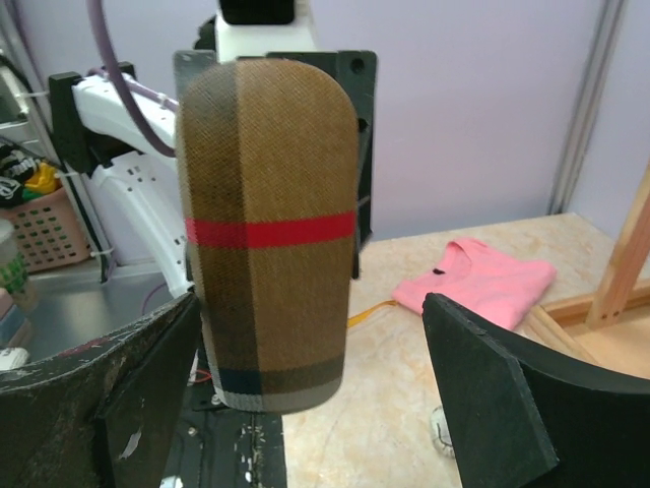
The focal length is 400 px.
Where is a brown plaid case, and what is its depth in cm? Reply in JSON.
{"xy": [267, 142], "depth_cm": 12.2}
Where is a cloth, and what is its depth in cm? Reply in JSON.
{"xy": [500, 287], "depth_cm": 67.4}
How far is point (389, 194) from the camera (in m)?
0.876
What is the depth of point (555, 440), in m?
0.069
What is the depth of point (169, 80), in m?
0.673
